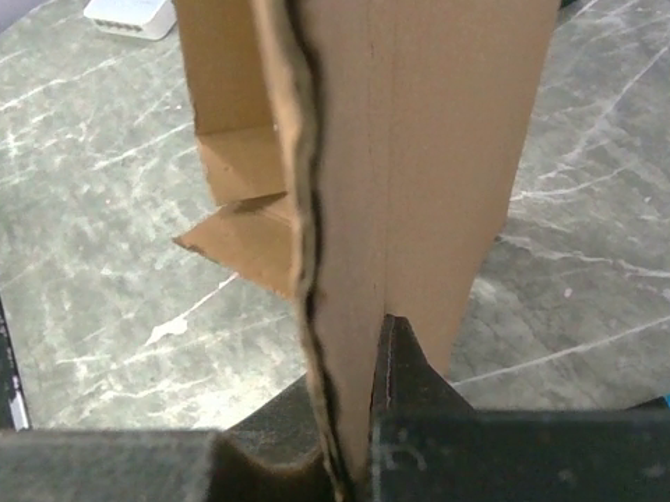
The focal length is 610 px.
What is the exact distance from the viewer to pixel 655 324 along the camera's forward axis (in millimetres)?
311

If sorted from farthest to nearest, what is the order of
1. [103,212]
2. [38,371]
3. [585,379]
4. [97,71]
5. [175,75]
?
1. [97,71]
2. [175,75]
3. [103,212]
4. [38,371]
5. [585,379]

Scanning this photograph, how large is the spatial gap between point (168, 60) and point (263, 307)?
298 millimetres

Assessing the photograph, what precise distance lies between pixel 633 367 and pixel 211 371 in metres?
0.26

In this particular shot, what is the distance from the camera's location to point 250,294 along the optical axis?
43.1 centimetres

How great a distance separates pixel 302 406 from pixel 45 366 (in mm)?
449

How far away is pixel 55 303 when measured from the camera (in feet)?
1.66

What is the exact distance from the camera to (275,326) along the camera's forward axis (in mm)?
411

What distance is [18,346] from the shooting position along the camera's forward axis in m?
0.50

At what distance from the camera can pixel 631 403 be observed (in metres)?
0.30

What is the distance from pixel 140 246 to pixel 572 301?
1.088 feet

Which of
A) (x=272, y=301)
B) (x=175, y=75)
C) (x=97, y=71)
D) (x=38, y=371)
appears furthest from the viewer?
(x=97, y=71)

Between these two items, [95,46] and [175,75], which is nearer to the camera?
[175,75]

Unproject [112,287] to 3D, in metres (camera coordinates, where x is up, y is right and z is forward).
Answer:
(-0.029, -0.169, 0.488)

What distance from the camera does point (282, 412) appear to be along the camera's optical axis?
88 millimetres

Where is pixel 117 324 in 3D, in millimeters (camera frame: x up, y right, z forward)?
(-54, -159, 469)

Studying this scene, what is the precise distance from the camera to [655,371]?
0.987 feet

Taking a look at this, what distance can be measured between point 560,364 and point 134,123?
16.94 inches

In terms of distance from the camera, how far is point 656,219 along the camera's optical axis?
13.20 inches

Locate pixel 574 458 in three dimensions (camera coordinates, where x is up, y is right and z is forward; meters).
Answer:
(-0.011, 0.013, 0.031)

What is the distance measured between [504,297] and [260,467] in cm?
32.9

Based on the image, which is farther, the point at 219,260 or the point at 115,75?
the point at 115,75

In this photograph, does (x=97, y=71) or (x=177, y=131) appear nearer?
(x=177, y=131)
